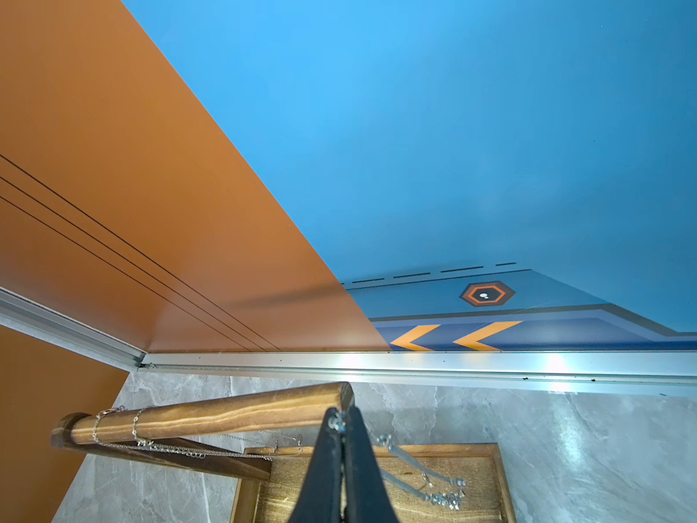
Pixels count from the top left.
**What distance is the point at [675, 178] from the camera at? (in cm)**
About 16.9 cm.

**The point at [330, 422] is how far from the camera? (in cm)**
It's about 8.5 cm away.

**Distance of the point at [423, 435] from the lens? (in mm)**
Somewhere near 342 mm.

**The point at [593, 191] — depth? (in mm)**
The depth is 182 mm.

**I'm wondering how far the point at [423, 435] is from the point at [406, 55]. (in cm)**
That's roughly 34.9 cm.

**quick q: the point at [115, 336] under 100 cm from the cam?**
Yes.

